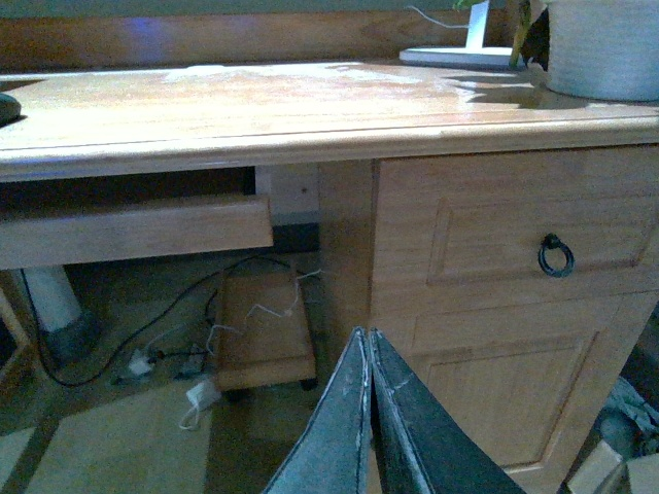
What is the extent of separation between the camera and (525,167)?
1.267 ft

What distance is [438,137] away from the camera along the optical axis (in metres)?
0.356

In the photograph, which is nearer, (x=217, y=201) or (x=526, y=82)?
(x=217, y=201)

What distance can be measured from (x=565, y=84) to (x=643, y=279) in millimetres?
252

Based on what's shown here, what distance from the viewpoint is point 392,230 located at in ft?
1.340

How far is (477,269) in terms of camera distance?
0.448 metres

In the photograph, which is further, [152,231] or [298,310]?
[298,310]

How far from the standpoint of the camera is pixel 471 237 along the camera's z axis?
42.4cm

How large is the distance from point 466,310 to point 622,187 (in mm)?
204

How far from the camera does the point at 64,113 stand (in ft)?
1.424

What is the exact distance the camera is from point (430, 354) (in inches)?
20.50

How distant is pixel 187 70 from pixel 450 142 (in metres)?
0.546

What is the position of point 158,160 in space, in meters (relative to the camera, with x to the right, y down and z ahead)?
(-0.140, -0.075, 0.333)

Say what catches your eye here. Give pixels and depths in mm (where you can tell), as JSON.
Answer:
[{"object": "wooden block", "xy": [263, 329]}, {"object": "pale pot", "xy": [602, 46], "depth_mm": 418}, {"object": "closed drawer", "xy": [505, 242], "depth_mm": 432}]

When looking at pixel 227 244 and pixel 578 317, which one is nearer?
pixel 227 244

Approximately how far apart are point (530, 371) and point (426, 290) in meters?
0.239

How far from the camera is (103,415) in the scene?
1086mm

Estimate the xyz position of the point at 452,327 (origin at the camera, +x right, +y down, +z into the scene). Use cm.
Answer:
(14.9, 9.2, 49.7)
